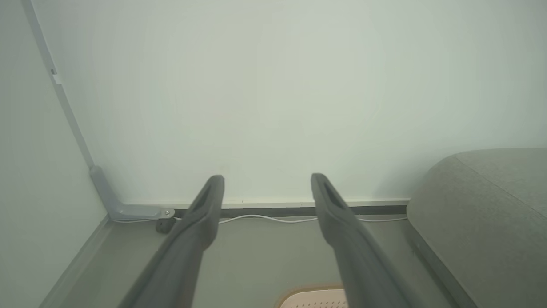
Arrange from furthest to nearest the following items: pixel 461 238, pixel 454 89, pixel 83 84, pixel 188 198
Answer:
1. pixel 188 198
2. pixel 454 89
3. pixel 83 84
4. pixel 461 238

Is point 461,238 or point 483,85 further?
point 483,85

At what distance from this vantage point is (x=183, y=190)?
0.731m

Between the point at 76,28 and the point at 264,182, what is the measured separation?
0.628 meters

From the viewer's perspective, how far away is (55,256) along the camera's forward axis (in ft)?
1.589

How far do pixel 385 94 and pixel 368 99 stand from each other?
47 mm

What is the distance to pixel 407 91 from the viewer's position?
0.604 metres

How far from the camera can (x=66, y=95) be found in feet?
1.788

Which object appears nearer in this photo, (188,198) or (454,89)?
(454,89)

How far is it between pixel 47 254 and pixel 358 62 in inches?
35.00

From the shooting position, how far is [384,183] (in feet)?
2.522

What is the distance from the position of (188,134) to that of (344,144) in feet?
1.542

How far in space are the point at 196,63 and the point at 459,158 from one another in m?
0.704

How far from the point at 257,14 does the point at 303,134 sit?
0.325 meters

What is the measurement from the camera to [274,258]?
647 mm

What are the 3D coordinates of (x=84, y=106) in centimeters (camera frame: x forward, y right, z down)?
(57.0, -51.0, -12.9)

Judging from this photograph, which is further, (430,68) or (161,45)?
(430,68)

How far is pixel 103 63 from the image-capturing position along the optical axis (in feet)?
1.717

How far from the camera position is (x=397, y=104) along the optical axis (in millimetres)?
620

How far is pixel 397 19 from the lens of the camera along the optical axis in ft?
1.684

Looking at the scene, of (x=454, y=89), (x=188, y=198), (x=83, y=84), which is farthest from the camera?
(x=188, y=198)

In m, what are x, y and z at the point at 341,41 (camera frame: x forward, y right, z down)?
(0.533, 0.166, -0.272)

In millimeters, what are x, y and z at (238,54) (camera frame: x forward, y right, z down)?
(536, -84, -242)
